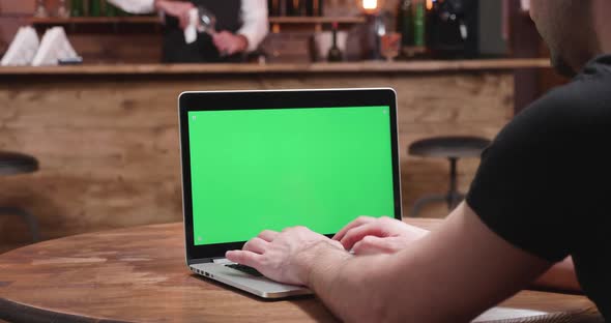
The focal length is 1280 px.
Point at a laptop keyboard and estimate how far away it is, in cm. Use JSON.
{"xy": [245, 269], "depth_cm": 204.6}
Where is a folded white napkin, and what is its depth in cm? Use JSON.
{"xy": [54, 48], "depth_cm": 410.7}
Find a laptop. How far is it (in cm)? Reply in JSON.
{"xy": [281, 170], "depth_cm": 213.5}
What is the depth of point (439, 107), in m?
4.260
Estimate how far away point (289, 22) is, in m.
5.994
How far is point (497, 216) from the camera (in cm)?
171.0
